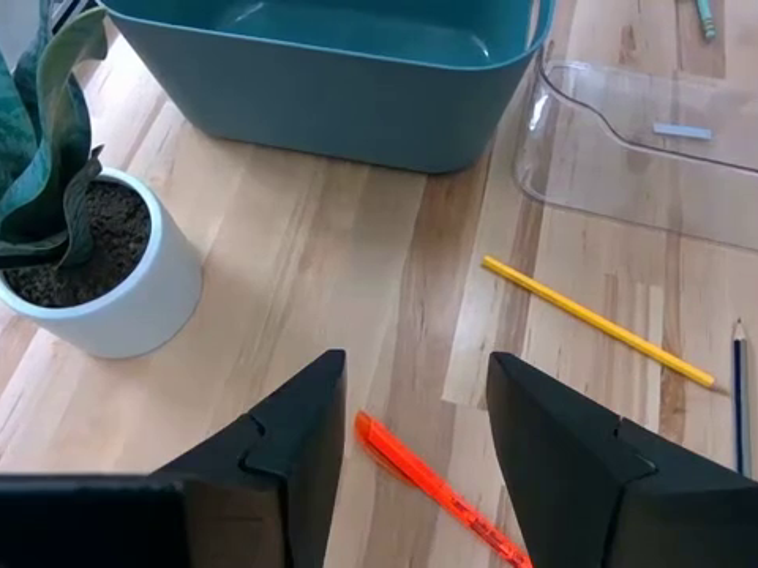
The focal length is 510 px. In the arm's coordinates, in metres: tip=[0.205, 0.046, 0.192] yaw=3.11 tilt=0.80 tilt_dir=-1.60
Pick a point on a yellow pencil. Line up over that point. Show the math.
Yellow pencil: pixel (597, 322)
Where the gripper would land: (402, 476)
Offset right in the picture ≈ 0.130 m
Offset up in the picture ≈ 0.094 m
Picture right, in the arm's axes = (cos(yaw), sin(yaw)) = (cos(3.11), sin(3.11)) = (-1.000, 0.032)
Picture up, in the arm's axes = (-sin(yaw), cos(yaw)) = (-0.032, -1.000)
Move = offset right · picture right + offset up · picture up = 0.130 · (-1.000, 0.032) + 0.094 · (-0.032, -1.000) = (-0.133, -0.090) m
Target = tip + move = (0.205, 0.046) + (-0.133, -0.090) = (0.072, -0.044) m
Length of the move = √((-0.133)² + (-0.090)²) = 0.161 m
Lined up already (within 0.02 m)? 0.161 ≥ 0.02, so no
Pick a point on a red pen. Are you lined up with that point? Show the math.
Red pen: pixel (441, 493)
Where the gripper would land: (402, 476)
Offset right in the picture ≈ 0.022 m
Offset up in the picture ≈ -0.009 m
Picture right, in the arm's axes = (cos(yaw), sin(yaw)) = (cos(3.11), sin(3.11)) = (-1.000, 0.032)
Picture up, in the arm's axes = (-sin(yaw), cos(yaw)) = (-0.032, -1.000)
Move = offset right · picture right + offset up · picture up = 0.022 · (-1.000, 0.032) + (-0.009) · (-0.032, -1.000) = (-0.022, 0.010) m
Target = tip + move = (0.205, 0.046) + (-0.022, 0.010) = (0.183, 0.056) m
Length of the move = √((-0.022)² + 0.010²) = 0.024 m
Lined up (within 0.02 m)? 0.024 ≥ 0.02, so no
